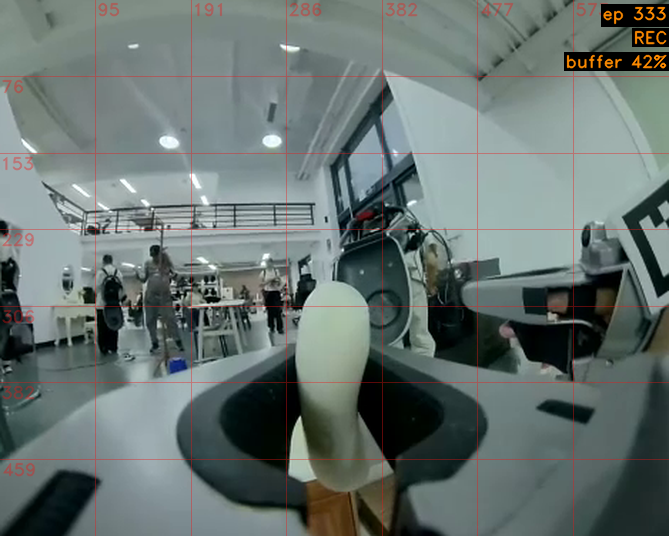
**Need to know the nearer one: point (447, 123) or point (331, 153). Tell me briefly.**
Point (447, 123) is in front.

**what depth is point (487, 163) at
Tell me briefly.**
6.3 ft from the camera.

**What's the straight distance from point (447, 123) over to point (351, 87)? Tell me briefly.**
roughly 9.0 ft

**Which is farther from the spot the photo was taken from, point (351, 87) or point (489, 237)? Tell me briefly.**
Point (351, 87) is more distant.

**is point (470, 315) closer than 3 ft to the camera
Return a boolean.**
False

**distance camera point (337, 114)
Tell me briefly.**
That's 14.6 ft.

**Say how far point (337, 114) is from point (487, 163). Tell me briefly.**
roughly 13.1 ft

